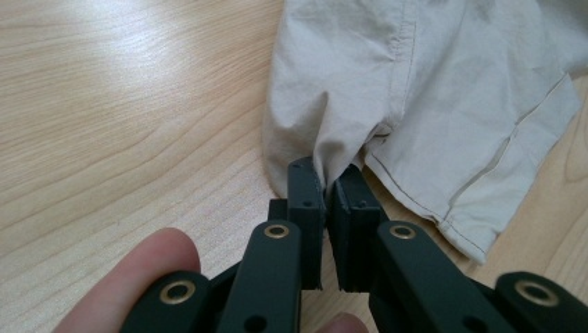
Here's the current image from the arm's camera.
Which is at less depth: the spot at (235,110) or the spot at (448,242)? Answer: The spot at (448,242)
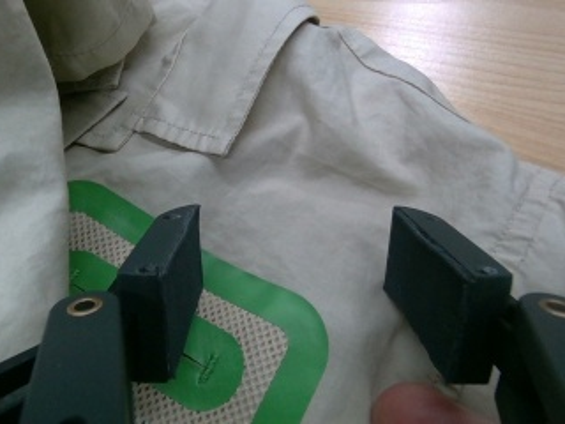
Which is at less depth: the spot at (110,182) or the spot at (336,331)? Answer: The spot at (336,331)
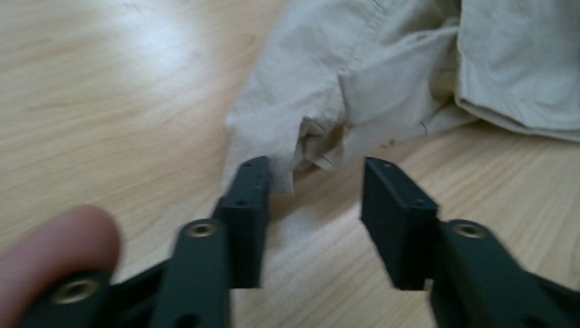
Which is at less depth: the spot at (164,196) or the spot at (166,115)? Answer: The spot at (164,196)
